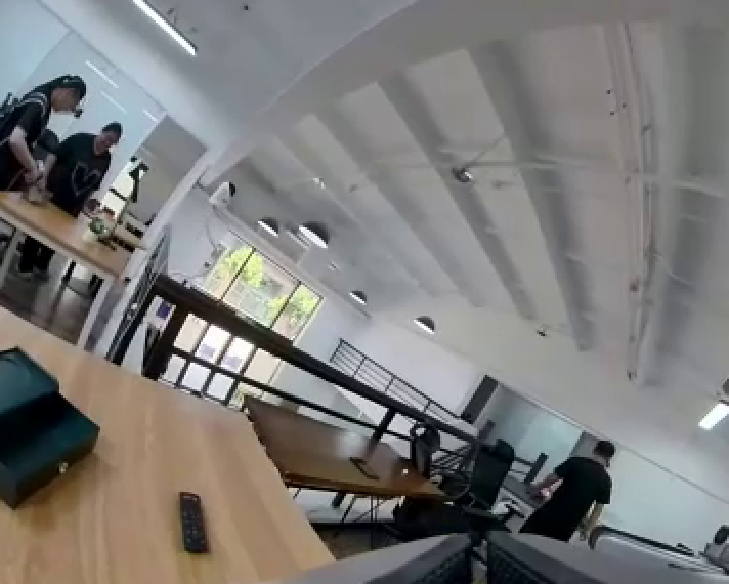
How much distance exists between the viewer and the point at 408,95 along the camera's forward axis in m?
3.63

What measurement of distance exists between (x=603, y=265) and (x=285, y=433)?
12.792 ft

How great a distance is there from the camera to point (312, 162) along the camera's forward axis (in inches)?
241.88

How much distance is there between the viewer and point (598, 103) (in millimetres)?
1898

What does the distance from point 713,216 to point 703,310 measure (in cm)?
129.5

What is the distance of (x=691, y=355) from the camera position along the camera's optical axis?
8.317 feet

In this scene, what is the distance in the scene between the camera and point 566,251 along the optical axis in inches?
140.35

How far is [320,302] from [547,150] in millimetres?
6679

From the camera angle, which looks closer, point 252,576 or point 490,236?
point 252,576

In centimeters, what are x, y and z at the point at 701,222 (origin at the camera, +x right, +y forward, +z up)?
(259.9, 162.8, 81.5)

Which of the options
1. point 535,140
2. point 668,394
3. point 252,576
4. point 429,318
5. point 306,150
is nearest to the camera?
point 252,576

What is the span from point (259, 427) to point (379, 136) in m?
4.44

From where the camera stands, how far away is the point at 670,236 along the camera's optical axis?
6.286 ft

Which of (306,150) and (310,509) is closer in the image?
(310,509)

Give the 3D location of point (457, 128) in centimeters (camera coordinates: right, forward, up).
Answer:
(95.2, 351.5, 196.1)

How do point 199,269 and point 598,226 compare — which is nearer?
point 598,226

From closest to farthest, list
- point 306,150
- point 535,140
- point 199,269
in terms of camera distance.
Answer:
point 535,140 < point 306,150 < point 199,269

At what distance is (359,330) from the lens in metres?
8.12

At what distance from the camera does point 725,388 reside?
5.292 ft

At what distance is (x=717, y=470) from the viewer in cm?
219.0

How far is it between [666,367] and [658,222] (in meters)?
2.98

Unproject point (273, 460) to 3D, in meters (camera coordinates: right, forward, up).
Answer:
(-0.339, 0.985, -0.539)

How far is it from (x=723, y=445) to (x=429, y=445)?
5.48 metres
